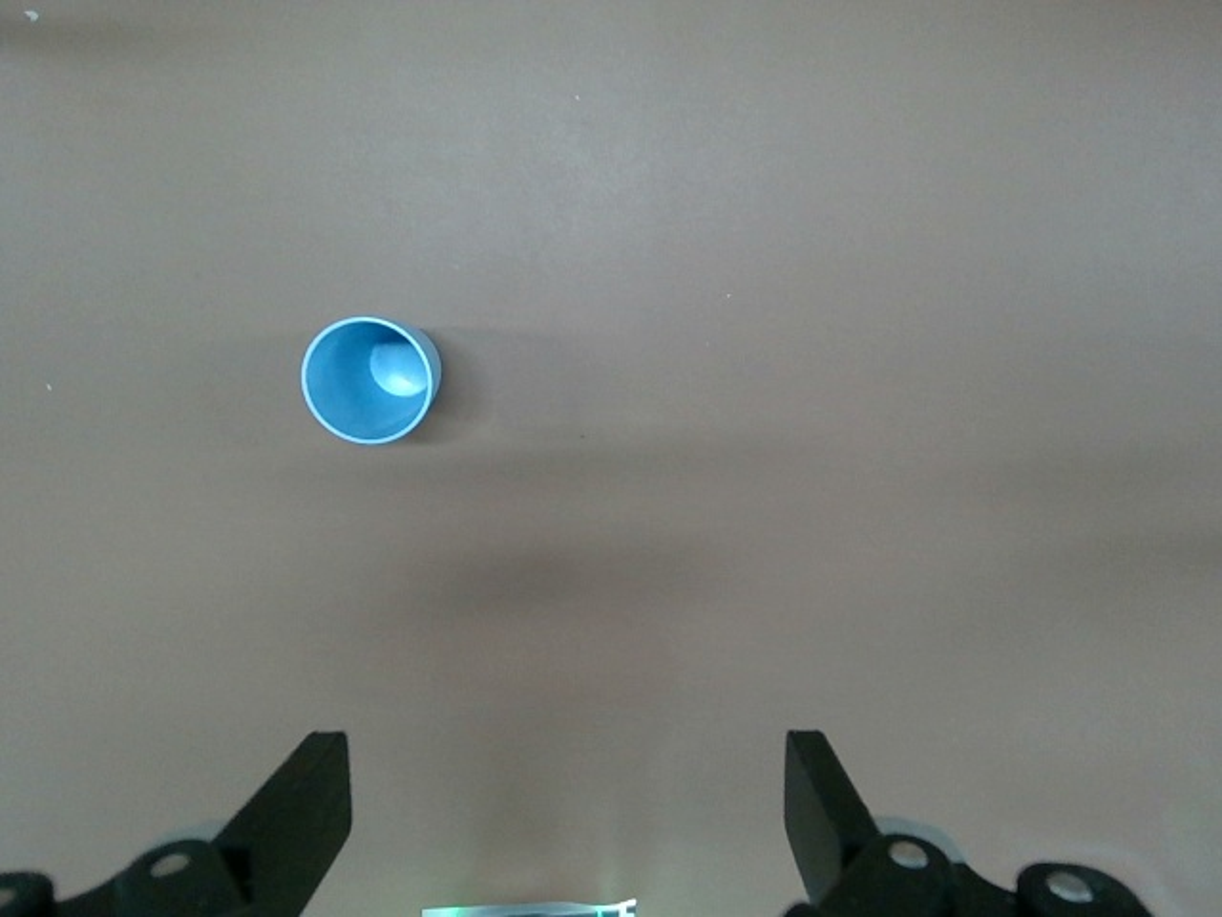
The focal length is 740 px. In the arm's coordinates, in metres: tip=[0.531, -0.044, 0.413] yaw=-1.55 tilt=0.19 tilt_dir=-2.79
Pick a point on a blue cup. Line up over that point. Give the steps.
Blue cup: pixel (371, 371)
Spot straight below the gripper: (569, 405)
Offset right in the picture ≈ -0.144 m
Offset up in the picture ≈ 0.032 m
Picture right, in the arm's axes = (cos(yaw), sin(yaw)) = (cos(-1.55), sin(-1.55)) = (0.021, -1.000)
Picture up, in the arm's axes = (-sin(yaw), cos(yaw)) = (1.000, 0.021)
Move = offset right × picture right + offset up × picture up = -0.144 × (0.021, -1.000) + 0.032 × (1.000, 0.021) = (0.029, 0.145) m
Goal = tip + move = (0.531, -0.044) + (0.029, 0.145) = (0.560, 0.101) m
Length of the move = √(0.029² + 0.145²) = 0.148 m
Lined up before moving (within 0.02 m)? 0.148 ≥ 0.02, so no
